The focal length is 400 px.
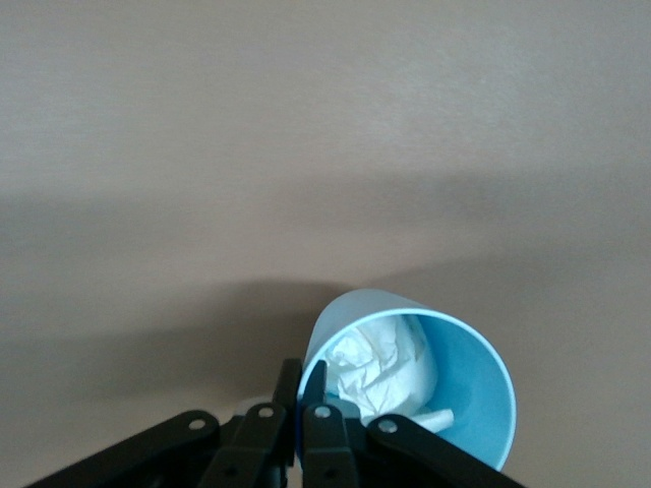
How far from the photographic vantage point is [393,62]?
209mm

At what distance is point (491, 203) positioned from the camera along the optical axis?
238mm

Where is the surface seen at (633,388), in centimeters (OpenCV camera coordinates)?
(22.8, 10.5, 29.3)

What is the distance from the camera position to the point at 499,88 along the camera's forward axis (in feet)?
0.734

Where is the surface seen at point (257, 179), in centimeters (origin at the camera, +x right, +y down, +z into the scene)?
(-3.7, -3.6, 20.9)

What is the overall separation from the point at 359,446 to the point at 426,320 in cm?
10.2

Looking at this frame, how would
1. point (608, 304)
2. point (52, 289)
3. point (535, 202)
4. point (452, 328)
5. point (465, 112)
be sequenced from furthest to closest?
point (608, 304) → point (535, 202) → point (465, 112) → point (52, 289) → point (452, 328)

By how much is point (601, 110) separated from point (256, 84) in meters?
0.208

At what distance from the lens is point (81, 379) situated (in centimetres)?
21.4

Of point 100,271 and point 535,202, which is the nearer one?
point 100,271

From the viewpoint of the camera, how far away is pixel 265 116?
0.203 m

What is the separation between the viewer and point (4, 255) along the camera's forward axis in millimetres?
193

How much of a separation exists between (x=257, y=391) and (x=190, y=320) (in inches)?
2.34

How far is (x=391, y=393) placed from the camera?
193 millimetres

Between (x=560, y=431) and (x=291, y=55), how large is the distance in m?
0.314

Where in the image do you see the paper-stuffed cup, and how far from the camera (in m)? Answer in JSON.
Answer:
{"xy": [427, 376], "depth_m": 0.197}

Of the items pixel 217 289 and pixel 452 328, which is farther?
pixel 217 289

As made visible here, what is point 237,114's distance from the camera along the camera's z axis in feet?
0.655
